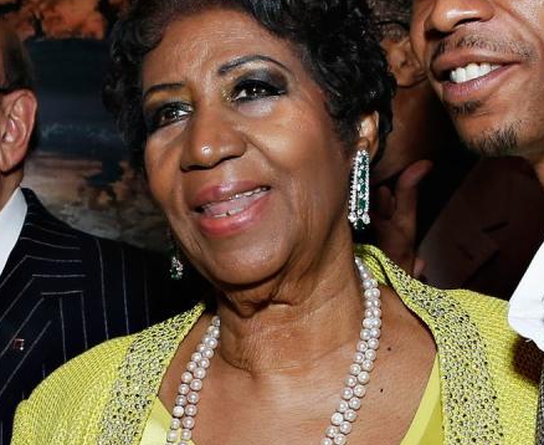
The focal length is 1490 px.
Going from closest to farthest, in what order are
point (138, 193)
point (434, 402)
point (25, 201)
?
point (434, 402) → point (25, 201) → point (138, 193)

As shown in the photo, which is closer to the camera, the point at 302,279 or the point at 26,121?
the point at 302,279

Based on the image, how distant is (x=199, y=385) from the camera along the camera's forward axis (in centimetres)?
240

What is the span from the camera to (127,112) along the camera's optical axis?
2504mm

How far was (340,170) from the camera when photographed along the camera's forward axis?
2.41 meters

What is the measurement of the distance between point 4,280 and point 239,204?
0.76 metres

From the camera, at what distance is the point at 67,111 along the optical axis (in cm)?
416

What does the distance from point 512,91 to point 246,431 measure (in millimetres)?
724

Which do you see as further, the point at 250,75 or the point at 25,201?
the point at 25,201

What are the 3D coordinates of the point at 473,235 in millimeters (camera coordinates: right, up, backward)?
(456, -29, -3355)

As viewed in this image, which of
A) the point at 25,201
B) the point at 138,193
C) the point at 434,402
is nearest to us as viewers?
the point at 434,402

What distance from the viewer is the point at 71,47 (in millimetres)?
4170

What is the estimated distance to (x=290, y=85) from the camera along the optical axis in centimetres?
234

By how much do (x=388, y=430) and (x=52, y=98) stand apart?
7.05 feet

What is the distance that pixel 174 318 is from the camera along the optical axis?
2.56 metres

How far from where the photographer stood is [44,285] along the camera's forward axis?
2.86 meters

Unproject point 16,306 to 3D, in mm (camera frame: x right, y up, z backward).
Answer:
(-484, -159, -2822)

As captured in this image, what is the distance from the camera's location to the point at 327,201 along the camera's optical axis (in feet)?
7.76

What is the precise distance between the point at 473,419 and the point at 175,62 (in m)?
0.72

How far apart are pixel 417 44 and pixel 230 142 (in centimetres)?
34

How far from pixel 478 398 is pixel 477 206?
1.20 meters

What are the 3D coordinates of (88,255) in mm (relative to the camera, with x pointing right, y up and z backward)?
(-360, -65, -2922)

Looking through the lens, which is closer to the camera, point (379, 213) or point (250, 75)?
point (250, 75)
